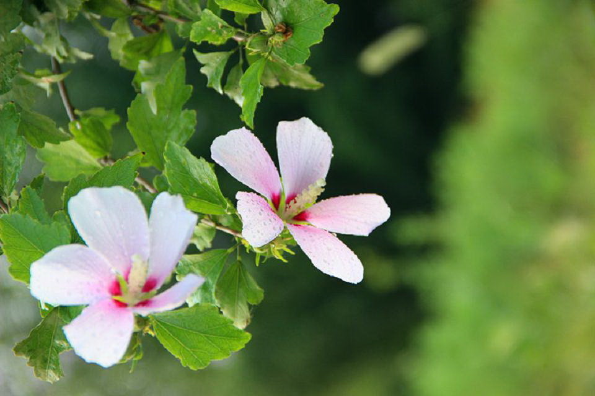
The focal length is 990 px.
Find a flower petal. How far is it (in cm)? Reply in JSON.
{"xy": [168, 234], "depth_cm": 40.3}
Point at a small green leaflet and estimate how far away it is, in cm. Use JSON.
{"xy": [163, 118], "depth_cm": 52.7}
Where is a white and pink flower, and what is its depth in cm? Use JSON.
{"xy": [297, 195], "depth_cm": 48.3}
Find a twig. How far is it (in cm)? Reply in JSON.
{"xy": [63, 90], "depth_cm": 60.4}
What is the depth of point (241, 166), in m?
0.46
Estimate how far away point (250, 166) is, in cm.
46.4
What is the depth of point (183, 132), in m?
0.52
